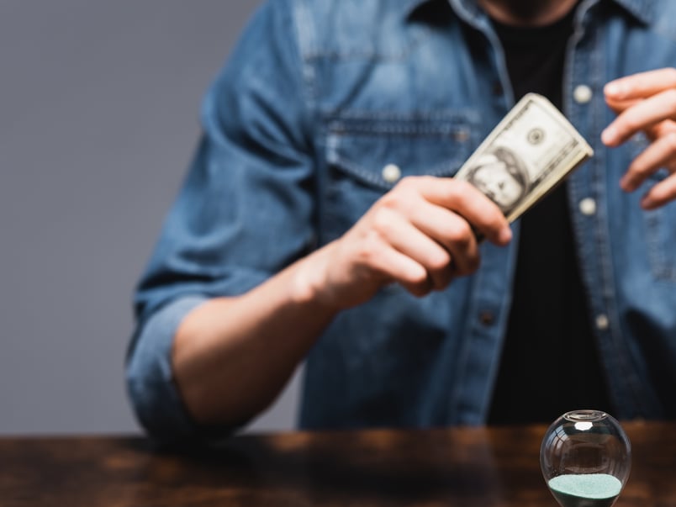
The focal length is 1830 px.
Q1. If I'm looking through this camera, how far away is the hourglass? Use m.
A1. That's 1.1 m.

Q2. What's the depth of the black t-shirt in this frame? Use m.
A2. About 1.7 m.

